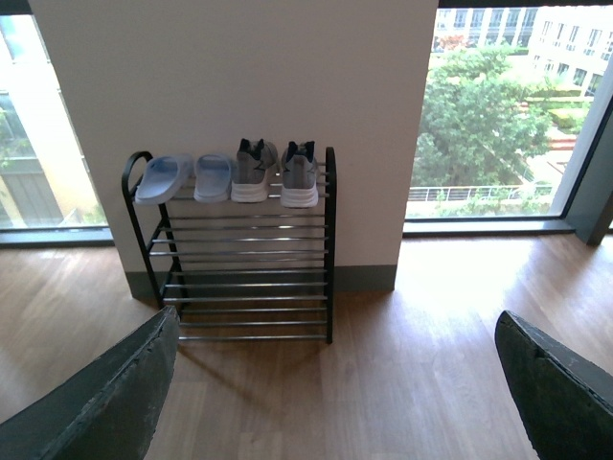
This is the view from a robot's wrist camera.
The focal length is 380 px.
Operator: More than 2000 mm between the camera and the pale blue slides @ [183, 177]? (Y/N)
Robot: N
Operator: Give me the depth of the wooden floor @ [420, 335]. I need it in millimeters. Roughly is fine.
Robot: 1133
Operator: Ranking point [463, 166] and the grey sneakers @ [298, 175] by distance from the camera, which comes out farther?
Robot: point [463, 166]
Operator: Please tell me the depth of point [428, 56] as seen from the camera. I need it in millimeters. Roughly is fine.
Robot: 868
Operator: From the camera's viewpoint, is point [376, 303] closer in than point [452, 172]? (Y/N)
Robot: Y
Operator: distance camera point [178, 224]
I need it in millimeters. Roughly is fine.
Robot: 1130
